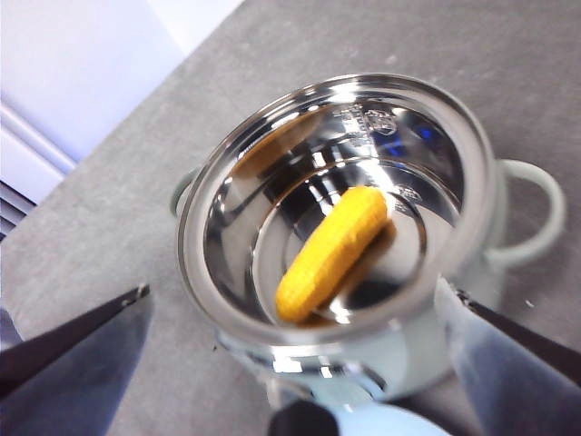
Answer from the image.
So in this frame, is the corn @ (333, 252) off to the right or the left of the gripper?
right
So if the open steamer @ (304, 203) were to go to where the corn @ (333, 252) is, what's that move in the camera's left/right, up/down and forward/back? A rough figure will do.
22 millimetres to the right / 41 millimetres down / 85 millimetres back
